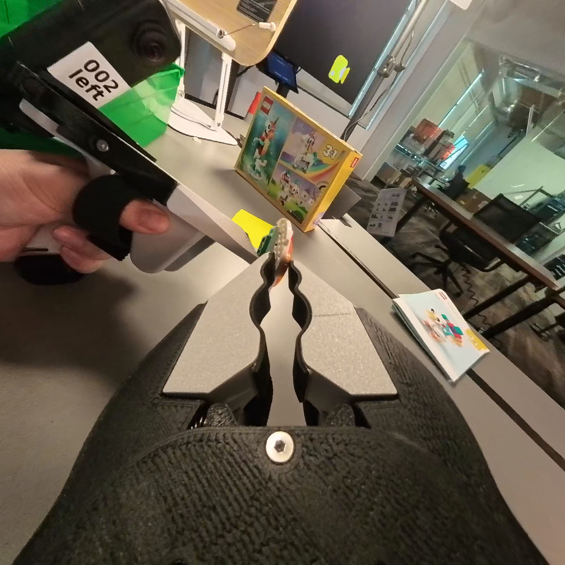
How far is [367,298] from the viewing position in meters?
0.36

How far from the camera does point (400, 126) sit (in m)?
4.38

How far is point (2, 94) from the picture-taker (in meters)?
0.13

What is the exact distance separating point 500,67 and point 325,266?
6.55 m

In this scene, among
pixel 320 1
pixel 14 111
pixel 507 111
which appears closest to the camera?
pixel 14 111

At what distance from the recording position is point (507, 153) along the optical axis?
4616 mm

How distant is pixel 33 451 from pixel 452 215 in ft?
8.34

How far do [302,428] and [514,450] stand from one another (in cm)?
37.7

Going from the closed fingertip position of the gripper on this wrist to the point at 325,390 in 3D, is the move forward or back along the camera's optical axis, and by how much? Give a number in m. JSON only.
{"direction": "back", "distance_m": 0.086}

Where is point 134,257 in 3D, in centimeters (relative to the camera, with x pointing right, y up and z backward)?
(-9.1, 1.6, -14.6)

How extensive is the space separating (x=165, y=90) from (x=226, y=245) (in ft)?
1.14

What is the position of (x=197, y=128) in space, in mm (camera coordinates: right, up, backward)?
(-185, 335, -514)

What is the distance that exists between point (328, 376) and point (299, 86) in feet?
13.25

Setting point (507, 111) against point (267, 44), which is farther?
point (507, 111)

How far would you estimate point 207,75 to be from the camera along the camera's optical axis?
217.3cm

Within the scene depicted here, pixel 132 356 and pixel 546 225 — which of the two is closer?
pixel 132 356

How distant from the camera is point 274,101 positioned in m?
0.38

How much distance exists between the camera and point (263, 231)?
0.35 m

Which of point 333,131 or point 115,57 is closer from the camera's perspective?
point 115,57

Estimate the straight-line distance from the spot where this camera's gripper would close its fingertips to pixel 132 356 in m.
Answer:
0.12

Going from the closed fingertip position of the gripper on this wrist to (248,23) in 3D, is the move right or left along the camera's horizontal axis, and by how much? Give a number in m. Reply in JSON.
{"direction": "left", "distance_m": 0.057}

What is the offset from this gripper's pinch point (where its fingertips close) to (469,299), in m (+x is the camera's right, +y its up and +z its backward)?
(2.186, -0.215, -2.617)

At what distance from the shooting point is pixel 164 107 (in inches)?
14.54

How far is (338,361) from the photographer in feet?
0.24

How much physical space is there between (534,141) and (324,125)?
3973 millimetres

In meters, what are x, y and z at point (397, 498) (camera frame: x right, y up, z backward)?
(0.021, -0.039, -0.043)

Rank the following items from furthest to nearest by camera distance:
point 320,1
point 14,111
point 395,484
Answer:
point 320,1, point 14,111, point 395,484
